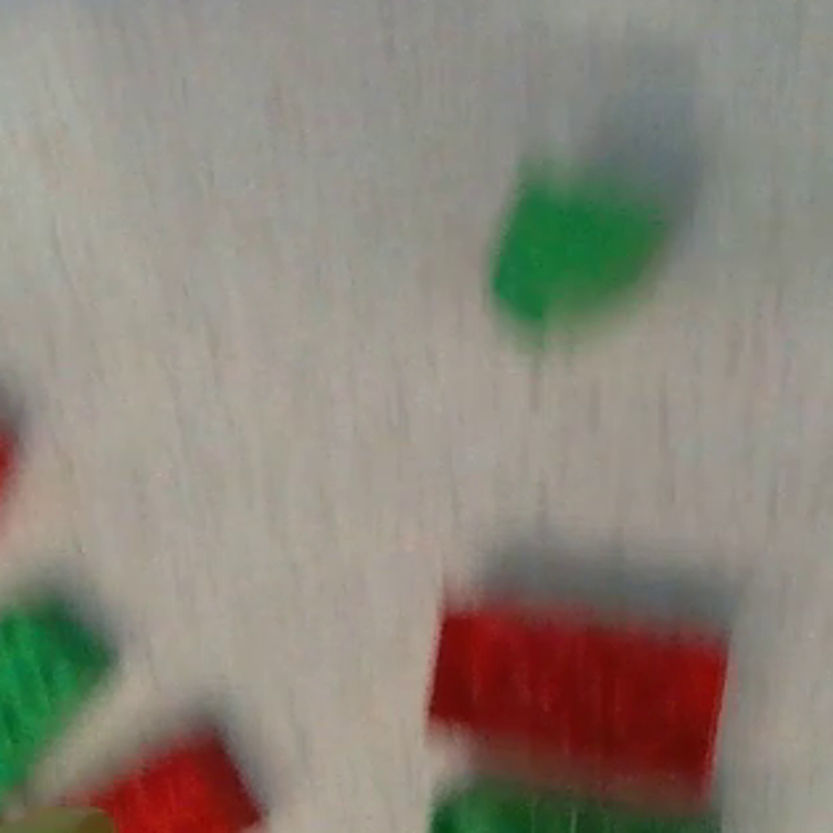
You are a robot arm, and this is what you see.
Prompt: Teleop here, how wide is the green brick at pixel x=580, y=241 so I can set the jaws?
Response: 0.031m

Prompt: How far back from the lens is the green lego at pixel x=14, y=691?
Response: 0.260m

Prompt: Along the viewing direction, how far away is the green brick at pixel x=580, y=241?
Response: 0.223m

